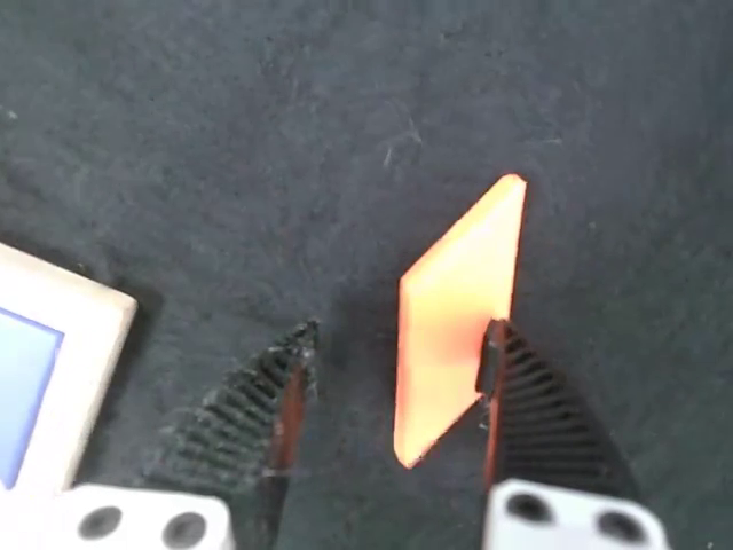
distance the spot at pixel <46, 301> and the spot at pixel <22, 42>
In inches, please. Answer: 2.4
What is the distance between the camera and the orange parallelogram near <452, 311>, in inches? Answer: 5.2
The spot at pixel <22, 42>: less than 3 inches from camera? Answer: nope
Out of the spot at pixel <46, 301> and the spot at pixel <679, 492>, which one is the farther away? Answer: spot at pixel <679, 492>
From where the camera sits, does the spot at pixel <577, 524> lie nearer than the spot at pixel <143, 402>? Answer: yep
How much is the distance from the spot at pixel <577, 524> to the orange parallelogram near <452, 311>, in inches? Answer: 2.5
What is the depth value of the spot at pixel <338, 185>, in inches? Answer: 5.1
